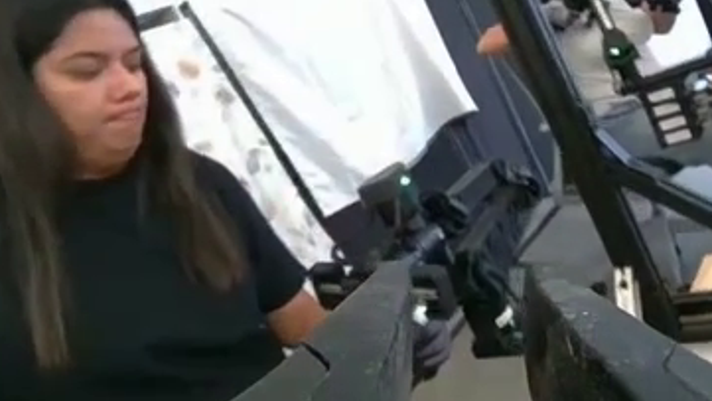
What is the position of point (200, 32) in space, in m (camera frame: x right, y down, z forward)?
(-0.647, -0.706, 2.780)

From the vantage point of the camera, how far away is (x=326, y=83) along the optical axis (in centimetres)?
299.6

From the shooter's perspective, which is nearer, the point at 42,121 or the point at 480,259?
the point at 42,121

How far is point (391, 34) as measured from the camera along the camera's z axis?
3.199 meters

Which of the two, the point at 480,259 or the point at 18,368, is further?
the point at 480,259

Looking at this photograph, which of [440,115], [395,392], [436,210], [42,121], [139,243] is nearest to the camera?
[395,392]

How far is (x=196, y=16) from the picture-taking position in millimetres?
2786

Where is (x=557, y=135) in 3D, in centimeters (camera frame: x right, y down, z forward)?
(21.1, -6.8, 65.8)

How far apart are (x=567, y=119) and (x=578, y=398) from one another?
606 mm

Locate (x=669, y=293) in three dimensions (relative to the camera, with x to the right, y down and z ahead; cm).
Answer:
(34.9, 10.3, 68.7)

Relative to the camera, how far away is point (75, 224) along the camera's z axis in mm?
771

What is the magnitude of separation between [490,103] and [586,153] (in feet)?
9.429

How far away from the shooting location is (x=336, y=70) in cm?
302.5

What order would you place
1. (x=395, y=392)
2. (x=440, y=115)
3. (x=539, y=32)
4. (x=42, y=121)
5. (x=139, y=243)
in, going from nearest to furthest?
(x=395, y=392)
(x=539, y=32)
(x=42, y=121)
(x=139, y=243)
(x=440, y=115)

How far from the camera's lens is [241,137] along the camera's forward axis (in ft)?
9.140

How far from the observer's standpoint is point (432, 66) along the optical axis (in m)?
3.252

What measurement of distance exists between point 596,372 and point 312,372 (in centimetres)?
3.3

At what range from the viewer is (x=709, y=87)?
5.809 ft

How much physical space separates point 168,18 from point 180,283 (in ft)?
7.287

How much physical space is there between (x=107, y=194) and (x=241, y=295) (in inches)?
7.88

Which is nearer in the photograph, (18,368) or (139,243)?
(18,368)

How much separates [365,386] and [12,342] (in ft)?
2.514

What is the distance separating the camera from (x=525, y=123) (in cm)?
343.7
